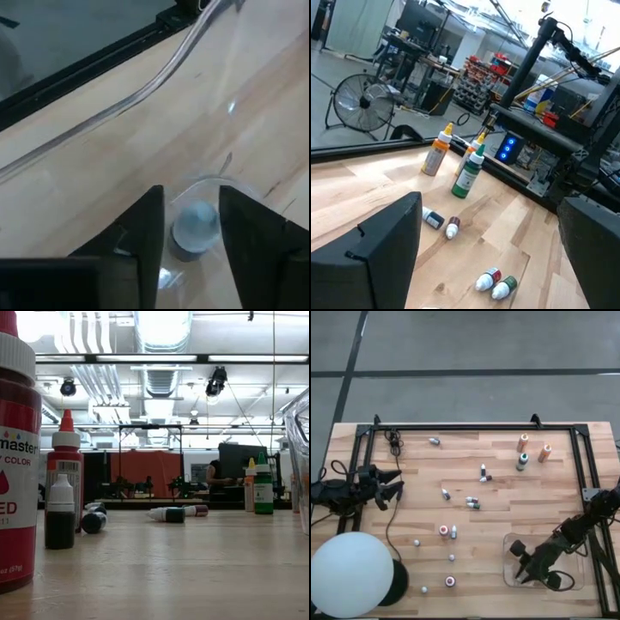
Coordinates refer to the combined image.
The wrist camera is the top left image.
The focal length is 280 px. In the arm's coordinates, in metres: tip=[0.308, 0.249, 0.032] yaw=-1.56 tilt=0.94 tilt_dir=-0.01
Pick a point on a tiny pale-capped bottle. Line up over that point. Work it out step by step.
Tiny pale-capped bottle: pixel (196, 227)
Where the gripper would land: (192, 218)
Error right in the picture ≈ 0.001 m
Error up in the picture ≈ -0.004 m
Picture right, in the arm's axes = (cos(yaw), sin(yaw)) = (cos(-1.56), sin(-1.56)) = (0.011, -1.000)
Picture up, in the arm's axes = (-sin(yaw), cos(yaw)) = (1.000, 0.011)
Move = error right × picture right + error up × picture up = 0.001 × (0.011, -1.000) + (-0.004) × (1.000, 0.011) = (-0.004, -0.001) m
New position = tip + move = (0.308, 0.249) + (-0.004, -0.001) = (0.304, 0.248) m
Length of the move = √((-0.004)² + (-0.001)²) = 0.004 m
Lined up before moving (within 0.02 m)? 0.004 < 0.02, so yes
